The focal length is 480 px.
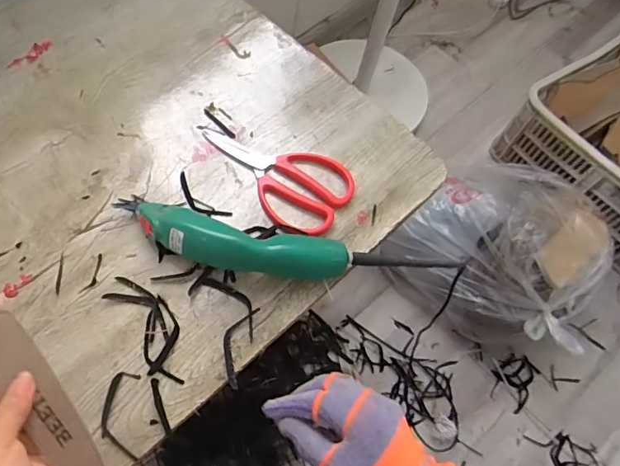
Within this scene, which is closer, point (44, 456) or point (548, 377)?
point (44, 456)

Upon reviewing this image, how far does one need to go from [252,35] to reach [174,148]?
0.695ft

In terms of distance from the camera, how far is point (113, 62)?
61.3 centimetres

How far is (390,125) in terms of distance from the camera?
0.613 meters

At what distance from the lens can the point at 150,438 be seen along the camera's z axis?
416mm

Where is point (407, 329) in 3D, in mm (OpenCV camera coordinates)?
(200, 206, 1076)

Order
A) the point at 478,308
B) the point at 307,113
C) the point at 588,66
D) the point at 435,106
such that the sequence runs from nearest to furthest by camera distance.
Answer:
the point at 307,113
the point at 478,308
the point at 588,66
the point at 435,106

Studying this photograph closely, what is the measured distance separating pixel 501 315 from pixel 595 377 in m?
0.291

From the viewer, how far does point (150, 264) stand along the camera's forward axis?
492mm

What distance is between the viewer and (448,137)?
1.323 meters

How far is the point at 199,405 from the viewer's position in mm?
436

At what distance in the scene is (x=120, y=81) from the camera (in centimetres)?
59.9

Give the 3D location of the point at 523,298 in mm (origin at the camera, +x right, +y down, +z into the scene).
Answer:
(364, 116, 920)

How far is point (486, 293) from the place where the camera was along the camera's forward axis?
93.3cm

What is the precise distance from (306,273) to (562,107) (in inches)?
36.81

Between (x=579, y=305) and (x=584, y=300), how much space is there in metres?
0.012

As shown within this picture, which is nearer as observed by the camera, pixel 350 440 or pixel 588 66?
pixel 350 440

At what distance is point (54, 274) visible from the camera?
47.2 cm

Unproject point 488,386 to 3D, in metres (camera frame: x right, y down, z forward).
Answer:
(0.351, 0.311, 1.046)

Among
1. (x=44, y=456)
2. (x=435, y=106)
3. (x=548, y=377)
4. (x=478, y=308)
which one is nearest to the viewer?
(x=44, y=456)

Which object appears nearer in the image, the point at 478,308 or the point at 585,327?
the point at 478,308

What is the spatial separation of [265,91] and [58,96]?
26.4cm

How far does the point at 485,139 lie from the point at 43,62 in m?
1.069
